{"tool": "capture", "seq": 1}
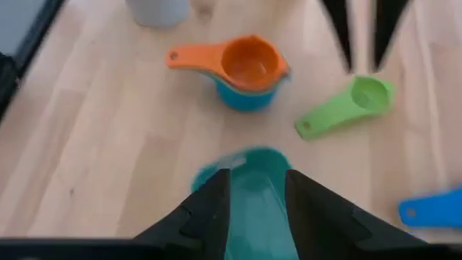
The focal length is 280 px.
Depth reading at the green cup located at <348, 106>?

approx. 345mm

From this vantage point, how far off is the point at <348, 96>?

approx. 349mm

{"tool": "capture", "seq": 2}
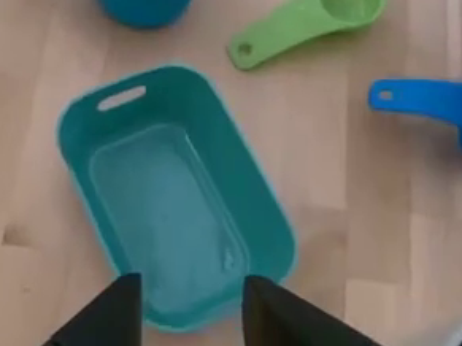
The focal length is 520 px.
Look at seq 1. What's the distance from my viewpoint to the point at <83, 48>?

approx. 394mm

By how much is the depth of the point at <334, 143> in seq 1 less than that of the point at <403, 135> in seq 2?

66mm

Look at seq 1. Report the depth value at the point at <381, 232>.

approx. 58mm

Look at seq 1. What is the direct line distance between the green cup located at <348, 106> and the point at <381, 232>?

approx. 313mm

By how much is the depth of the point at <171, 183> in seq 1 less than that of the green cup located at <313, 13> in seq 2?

91mm

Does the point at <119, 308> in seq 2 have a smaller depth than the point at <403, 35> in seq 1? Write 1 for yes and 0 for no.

1

